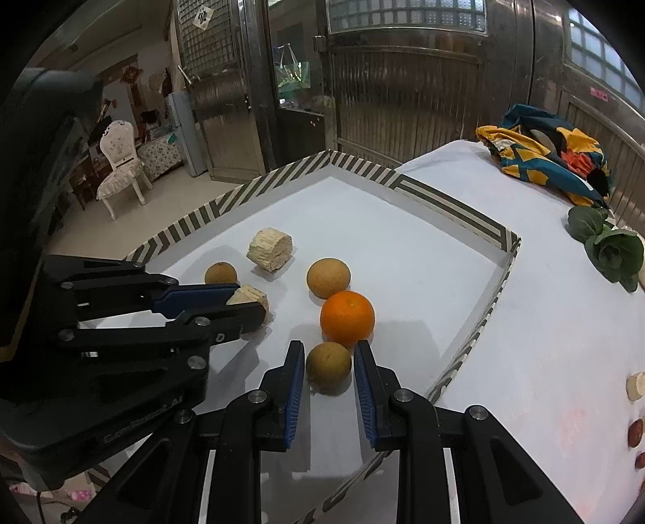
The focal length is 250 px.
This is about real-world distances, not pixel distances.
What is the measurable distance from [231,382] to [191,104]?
252.6 cm

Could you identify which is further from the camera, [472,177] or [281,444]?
[472,177]

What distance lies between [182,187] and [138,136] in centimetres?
265.0

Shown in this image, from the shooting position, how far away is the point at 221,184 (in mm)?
2055

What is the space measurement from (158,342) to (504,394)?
7.28 inches

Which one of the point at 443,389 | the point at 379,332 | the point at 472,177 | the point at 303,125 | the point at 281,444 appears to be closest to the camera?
the point at 281,444

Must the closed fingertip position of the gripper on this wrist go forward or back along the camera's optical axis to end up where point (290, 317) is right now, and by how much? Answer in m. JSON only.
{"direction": "forward", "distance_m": 0.033}

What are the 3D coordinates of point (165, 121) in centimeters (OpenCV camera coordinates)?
(-275.6, -285.9, 293.8)

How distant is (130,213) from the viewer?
6.565 ft

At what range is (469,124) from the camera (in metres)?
0.48

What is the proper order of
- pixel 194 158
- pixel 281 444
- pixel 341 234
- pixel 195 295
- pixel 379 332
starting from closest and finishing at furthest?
1. pixel 281 444
2. pixel 195 295
3. pixel 379 332
4. pixel 341 234
5. pixel 194 158

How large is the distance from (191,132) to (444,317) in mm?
2712

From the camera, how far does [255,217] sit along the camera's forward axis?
9.33 inches

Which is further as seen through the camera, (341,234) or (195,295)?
(341,234)

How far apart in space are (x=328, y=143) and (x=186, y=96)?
1799 mm

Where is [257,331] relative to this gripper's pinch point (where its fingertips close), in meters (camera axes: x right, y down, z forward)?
(-0.045, -0.007, 0.027)

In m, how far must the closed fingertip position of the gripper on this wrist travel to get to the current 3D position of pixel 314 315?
0.04

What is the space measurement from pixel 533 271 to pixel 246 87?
72.90 inches

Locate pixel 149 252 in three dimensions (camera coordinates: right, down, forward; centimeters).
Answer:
(-15.3, -3.0, 17.8)

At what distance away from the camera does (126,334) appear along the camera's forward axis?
0.221 ft

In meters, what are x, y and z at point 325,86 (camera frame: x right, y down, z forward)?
(0.002, -0.864, 0.820)

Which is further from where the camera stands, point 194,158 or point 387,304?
point 194,158

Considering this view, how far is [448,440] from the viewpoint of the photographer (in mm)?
63

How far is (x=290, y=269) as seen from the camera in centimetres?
18.9

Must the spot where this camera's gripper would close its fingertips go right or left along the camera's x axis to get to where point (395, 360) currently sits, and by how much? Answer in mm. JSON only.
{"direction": "right", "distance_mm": 41}

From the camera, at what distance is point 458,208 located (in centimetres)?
18.6

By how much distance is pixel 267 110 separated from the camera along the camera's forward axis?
1.42 metres
